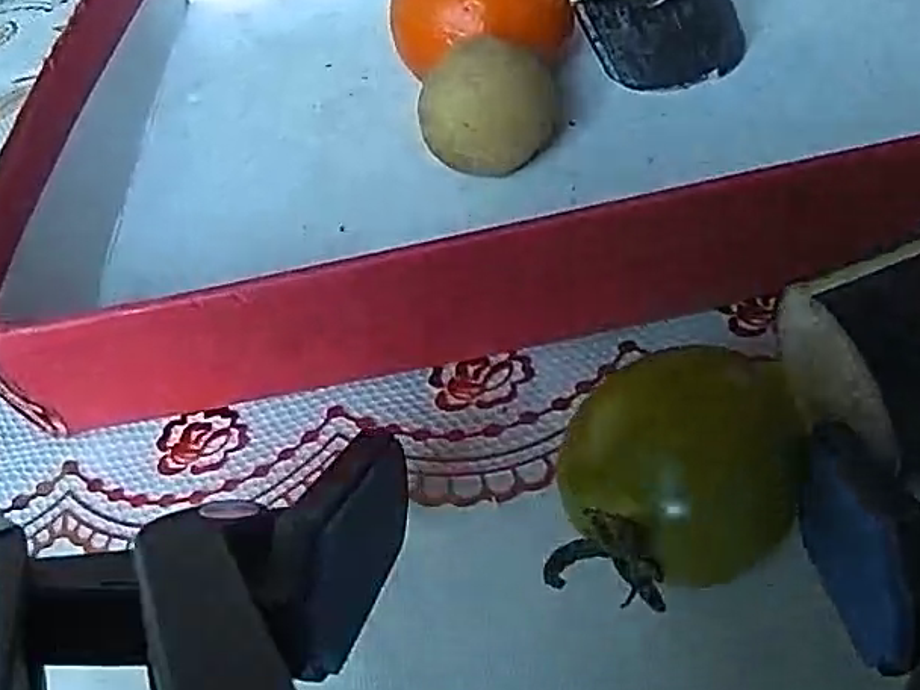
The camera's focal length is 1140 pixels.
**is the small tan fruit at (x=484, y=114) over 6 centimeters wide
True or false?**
False

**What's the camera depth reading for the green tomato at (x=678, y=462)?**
Approximately 13.7 centimeters

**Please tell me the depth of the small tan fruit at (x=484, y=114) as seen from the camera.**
Approximately 22.9 centimeters

